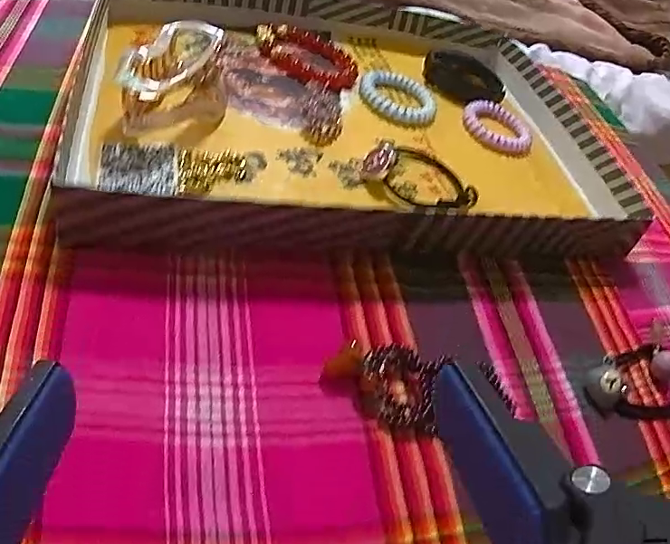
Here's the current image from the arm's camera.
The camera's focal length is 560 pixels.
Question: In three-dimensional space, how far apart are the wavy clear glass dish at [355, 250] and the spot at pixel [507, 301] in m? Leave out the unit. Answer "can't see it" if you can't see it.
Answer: can't see it

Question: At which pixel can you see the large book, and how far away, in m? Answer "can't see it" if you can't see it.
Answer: can't see it

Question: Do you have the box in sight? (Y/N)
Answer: Y

